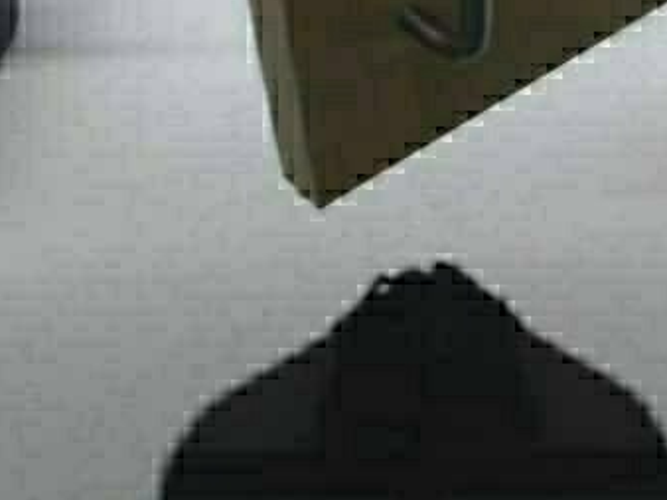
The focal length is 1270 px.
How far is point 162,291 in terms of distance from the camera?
72.8 centimetres

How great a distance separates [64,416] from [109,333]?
55mm

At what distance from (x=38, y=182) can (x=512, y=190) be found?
287 mm

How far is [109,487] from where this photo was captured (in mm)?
651

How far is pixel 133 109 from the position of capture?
0.829 metres

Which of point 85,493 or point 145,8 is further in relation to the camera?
point 145,8

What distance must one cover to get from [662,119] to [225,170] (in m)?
0.267

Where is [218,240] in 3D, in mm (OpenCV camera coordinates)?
(-66, -6, 747)

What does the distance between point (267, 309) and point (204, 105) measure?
175 millimetres

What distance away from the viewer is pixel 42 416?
0.684 metres

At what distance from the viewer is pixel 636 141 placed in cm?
75.5

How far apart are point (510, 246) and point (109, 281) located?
227 mm

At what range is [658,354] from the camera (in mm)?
656

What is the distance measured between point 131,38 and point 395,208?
0.806ft

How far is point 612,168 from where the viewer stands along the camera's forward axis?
0.744 metres

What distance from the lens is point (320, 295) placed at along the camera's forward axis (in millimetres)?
711

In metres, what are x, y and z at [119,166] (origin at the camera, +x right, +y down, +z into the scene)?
(-0.130, -0.051, 0.797)

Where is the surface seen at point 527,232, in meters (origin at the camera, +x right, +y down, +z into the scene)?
(0.110, -0.010, 0.720)

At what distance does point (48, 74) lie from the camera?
861 millimetres
